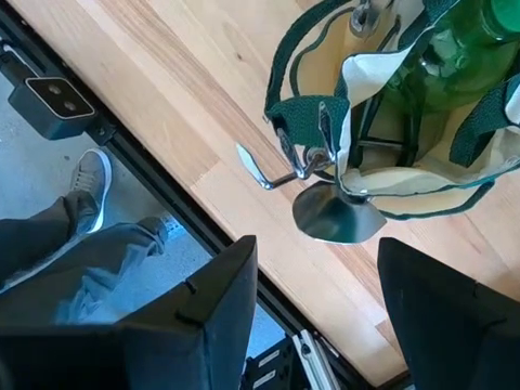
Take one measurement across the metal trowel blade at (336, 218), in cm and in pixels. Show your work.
Physical size ≈ 2.6 cm
Opposite edges: (326, 240), (347, 195)
Size in the image = sqrt((347 - 326)^2 + (240 - 195)^2) = 50 px
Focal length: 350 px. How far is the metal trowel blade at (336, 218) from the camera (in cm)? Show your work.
Depth = focal length * physical size / size in the image = 350 * 2.6 / 50 = 18.2 cm
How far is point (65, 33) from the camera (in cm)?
31.6
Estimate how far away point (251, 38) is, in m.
0.299
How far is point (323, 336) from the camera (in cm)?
38.2
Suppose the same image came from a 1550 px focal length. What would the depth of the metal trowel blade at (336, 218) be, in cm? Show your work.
Depth = focal length * physical size / size in the image = 1550 * 2.6 / 50 = 80.6 cm
